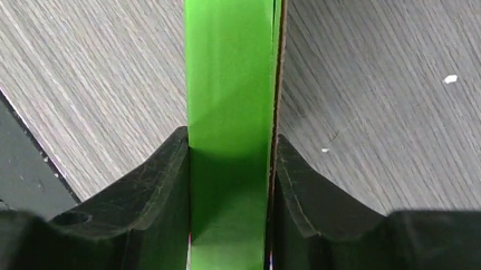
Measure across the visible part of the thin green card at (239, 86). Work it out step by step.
True span ≈ 2.3 cm
Edges: (188, 83), (276, 89)
Apparent span = sqrt((276 - 188)^2 + (89 - 83)^2) = 88 px
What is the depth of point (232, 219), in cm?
12.3
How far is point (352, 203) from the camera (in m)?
0.084
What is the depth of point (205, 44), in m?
0.109
